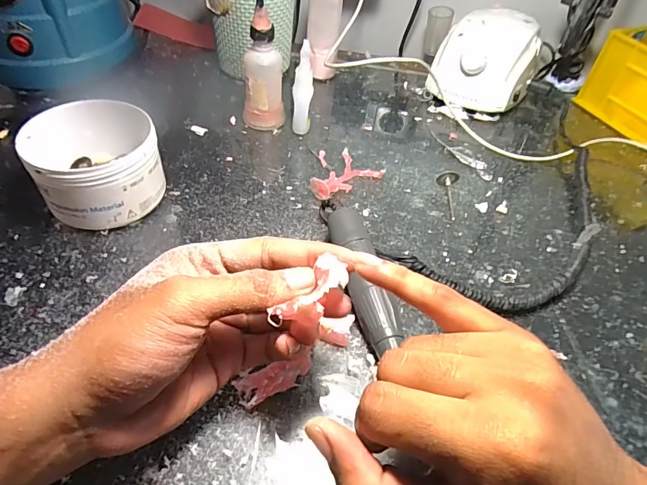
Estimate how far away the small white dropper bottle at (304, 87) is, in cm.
41.7
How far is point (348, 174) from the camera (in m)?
0.38
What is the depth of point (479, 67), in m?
0.46
